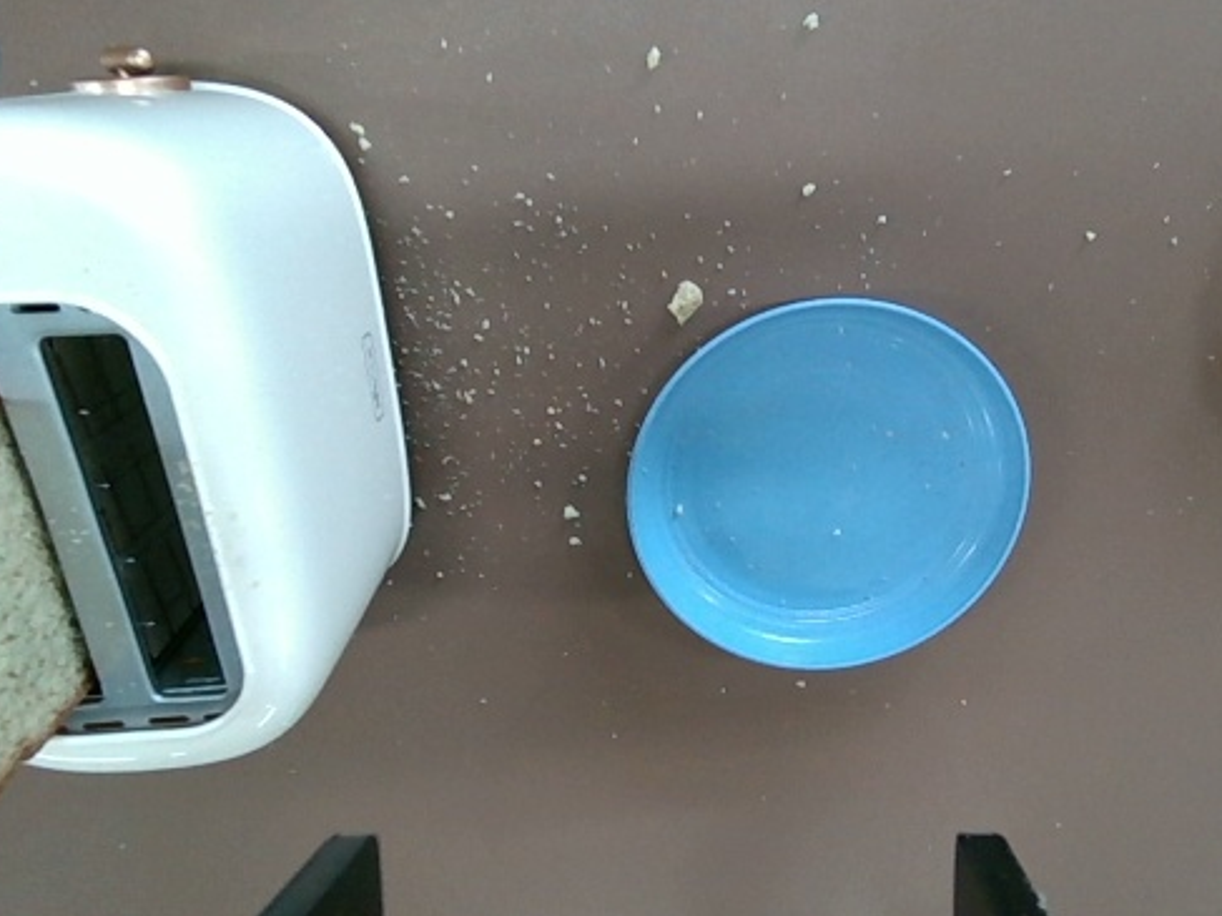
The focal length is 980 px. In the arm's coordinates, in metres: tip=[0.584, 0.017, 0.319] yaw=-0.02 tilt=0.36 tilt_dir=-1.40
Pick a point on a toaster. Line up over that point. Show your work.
Toaster: pixel (149, 249)
Going straight down, the gripper lands at: (659, 326)
Offset right in the picture ≈ -0.141 m
Offset up in the picture ≈ 0.072 m
Picture right, in the arm's axes = (cos(yaw), sin(yaw)) = (cos(-0.02), sin(-0.02)) = (1.000, -0.020)
Picture up, in the arm's axes = (-sin(yaw), cos(yaw)) = (0.020, 1.000)
Move = offset right × picture right + offset up × picture up = -0.141 × (1.000, -0.020) + 0.072 × (0.020, 1.000) = (-0.140, 0.075) m
New position = tip + move = (0.584, 0.017) + (-0.140, 0.075) = (0.444, 0.092) m
Distance to move = √((-0.140)² + 0.075²) = 0.159 m
Lined up already (within 0.02 m)? 0.159 ≥ 0.02, so no
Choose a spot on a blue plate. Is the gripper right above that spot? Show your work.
Blue plate: pixel (834, 463)
Going straight down, the gripper lands at: (659, 326)
Offset right in the picture ≈ 0.084 m
Offset up in the picture ≈ -0.071 m
Picture right, in the arm's axes = (cos(yaw), sin(yaw)) = (cos(-0.02), sin(-0.02)) = (1.000, -0.020)
Picture up, in the arm's axes = (-sin(yaw), cos(yaw)) = (0.020, 1.000)
Move = offset right × picture right + offset up × picture up = 0.084 × (1.000, -0.020) + (-0.071) × (0.020, 1.000) = (0.083, -0.073) m
New position = tip + move = (0.584, 0.017) + (0.083, -0.073) = (0.667, -0.056) m
Distance to move = √(0.083² + (-0.073)²) = 0.111 m
Lined up (within 0.02 m)? 0.111 ≥ 0.02, so no
